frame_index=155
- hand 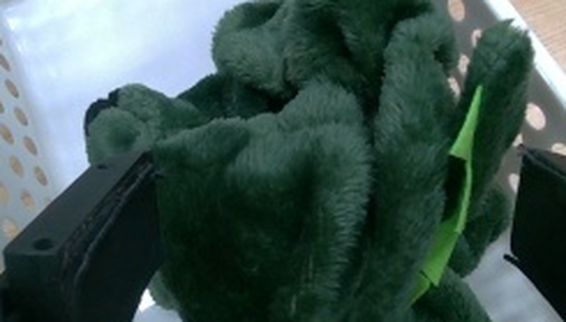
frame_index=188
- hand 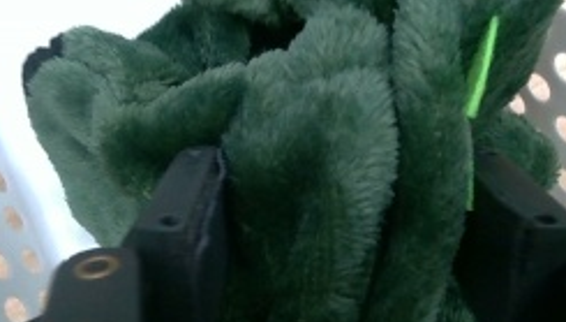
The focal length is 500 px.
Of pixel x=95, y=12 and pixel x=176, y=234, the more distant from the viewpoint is pixel x=95, y=12.
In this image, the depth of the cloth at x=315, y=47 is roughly 7.5 centimetres.
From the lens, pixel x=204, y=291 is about 7.2 centimetres away.
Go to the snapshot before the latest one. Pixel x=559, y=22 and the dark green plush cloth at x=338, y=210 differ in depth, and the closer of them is the dark green plush cloth at x=338, y=210.
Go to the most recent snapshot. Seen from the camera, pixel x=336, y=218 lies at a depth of 6.9 centimetres.
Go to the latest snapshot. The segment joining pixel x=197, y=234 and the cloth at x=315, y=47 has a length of 3.2 centimetres.
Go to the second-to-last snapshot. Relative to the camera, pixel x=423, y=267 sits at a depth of 11.2 centimetres.
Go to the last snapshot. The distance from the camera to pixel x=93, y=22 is 18.1 centimetres.
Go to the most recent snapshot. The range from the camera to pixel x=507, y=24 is 7.7 centimetres.
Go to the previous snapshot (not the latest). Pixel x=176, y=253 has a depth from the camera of 12.2 centimetres.
